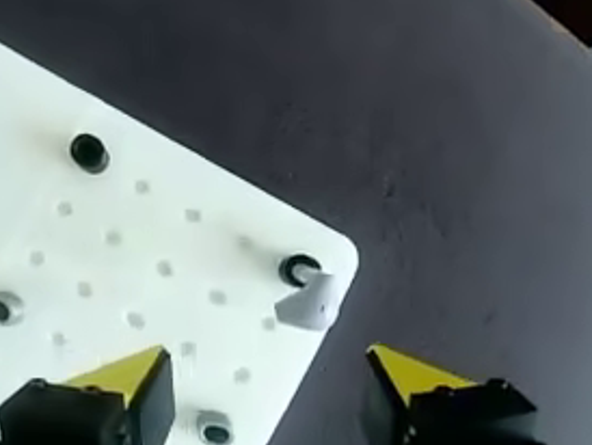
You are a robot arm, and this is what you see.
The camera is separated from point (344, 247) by 6.3in.
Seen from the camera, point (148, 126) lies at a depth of 6.1in.
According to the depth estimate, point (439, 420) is 3.1in from the camera.
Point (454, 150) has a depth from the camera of 7.2in.
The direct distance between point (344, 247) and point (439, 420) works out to 3.5in.
